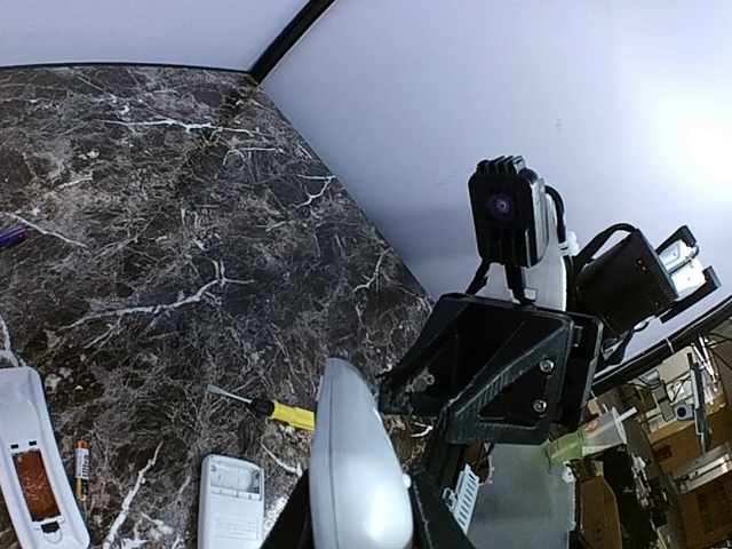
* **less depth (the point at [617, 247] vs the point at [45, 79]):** point at [617, 247]
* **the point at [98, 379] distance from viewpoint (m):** 0.25
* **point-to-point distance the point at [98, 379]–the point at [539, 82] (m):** 0.77
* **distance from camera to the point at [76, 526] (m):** 0.17
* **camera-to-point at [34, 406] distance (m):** 0.19
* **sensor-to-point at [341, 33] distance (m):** 0.71
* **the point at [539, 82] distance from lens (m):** 0.60
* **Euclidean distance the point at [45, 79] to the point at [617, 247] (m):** 0.61
